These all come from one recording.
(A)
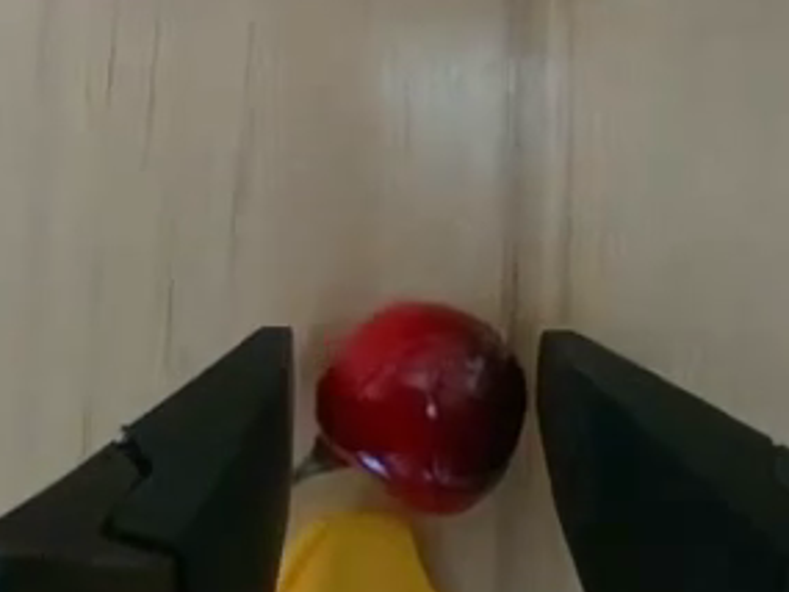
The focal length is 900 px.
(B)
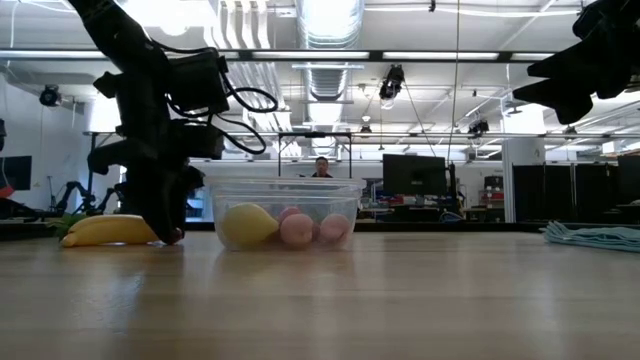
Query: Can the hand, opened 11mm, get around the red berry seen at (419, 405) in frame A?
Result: No
